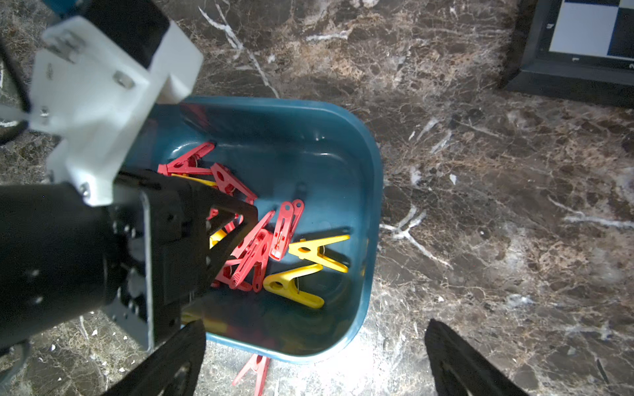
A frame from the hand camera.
How big is the gap between the gripper tips and the shallow teal-blue plastic storage box at (298, 149) in millimetres? Return JSON.
=> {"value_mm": 158}
how far from the red clothespin at (291, 211) are the gripper tips right now
(Unit: millimetres) Return JSON.
=> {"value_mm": 118}
